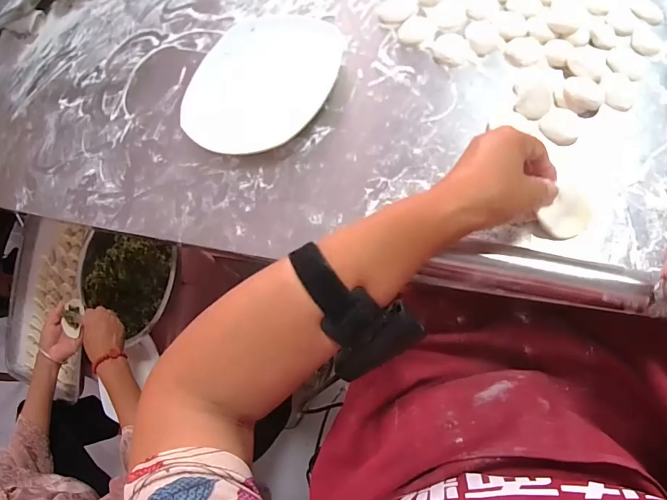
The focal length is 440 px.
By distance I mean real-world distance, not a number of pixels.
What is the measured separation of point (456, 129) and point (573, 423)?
0.286m

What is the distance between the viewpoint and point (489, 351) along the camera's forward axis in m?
0.388

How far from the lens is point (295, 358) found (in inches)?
10.51

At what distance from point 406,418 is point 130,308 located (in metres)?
0.606

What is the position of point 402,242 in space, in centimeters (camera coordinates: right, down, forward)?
(4.2, -0.4, 26.9)

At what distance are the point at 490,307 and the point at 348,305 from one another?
19.6cm

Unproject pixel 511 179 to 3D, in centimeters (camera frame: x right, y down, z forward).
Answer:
(12.4, -5.1, 29.0)

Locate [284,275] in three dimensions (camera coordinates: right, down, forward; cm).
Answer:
(-3.0, 1.5, 27.0)

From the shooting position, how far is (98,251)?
2.636 feet

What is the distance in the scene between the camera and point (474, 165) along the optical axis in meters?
0.289

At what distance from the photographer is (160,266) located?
2.454 ft

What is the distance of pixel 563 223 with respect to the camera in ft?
1.119

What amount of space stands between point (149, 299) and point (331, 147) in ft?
1.678

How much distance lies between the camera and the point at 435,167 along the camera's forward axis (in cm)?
39.1

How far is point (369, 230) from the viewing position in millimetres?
265

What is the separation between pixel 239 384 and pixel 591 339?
12.49 inches

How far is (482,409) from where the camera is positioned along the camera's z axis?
12.86 inches
